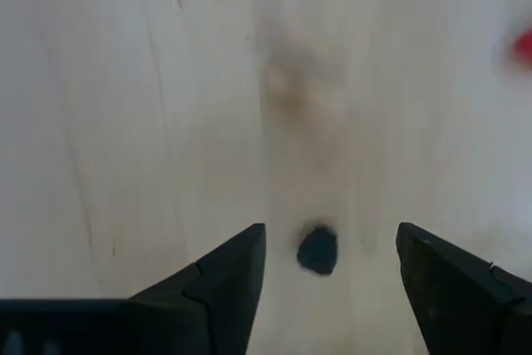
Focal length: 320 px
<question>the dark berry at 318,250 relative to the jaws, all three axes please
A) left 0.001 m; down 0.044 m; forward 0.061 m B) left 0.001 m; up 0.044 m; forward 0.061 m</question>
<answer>A) left 0.001 m; down 0.044 m; forward 0.061 m</answer>
